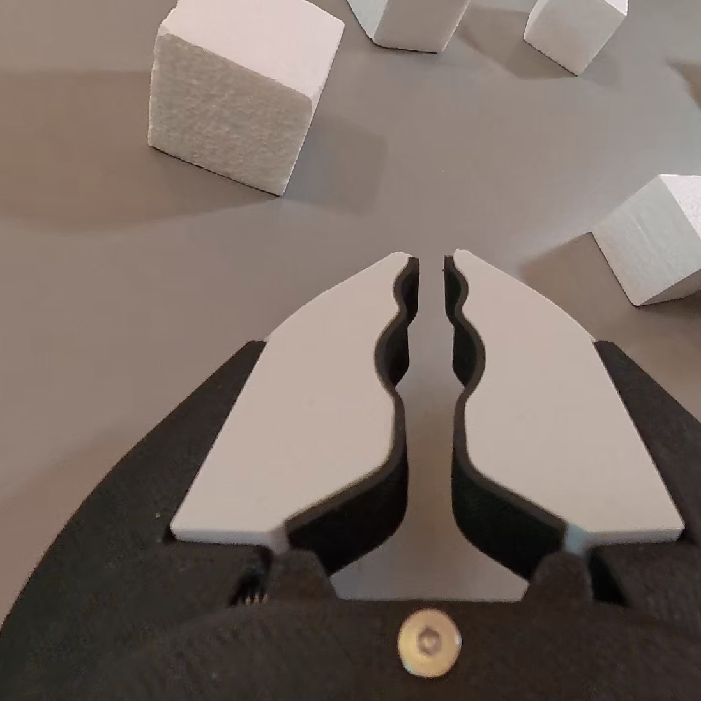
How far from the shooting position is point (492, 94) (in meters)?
0.280

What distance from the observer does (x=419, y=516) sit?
0.168m

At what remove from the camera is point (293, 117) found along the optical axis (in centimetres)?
16.5

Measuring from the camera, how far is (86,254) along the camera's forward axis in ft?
0.555

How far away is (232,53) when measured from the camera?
154 mm

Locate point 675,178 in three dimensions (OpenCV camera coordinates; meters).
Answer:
(0.157, -0.083, 0.217)

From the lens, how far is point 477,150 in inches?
9.94

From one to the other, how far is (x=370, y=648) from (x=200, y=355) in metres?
0.126

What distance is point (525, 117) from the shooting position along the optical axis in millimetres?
283

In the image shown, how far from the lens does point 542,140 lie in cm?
27.8

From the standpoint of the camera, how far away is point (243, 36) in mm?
158

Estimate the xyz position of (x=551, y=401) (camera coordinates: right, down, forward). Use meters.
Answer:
(0.033, 0.008, 0.079)

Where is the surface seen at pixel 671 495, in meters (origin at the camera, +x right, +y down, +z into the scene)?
(0.043, 0.019, 0.064)
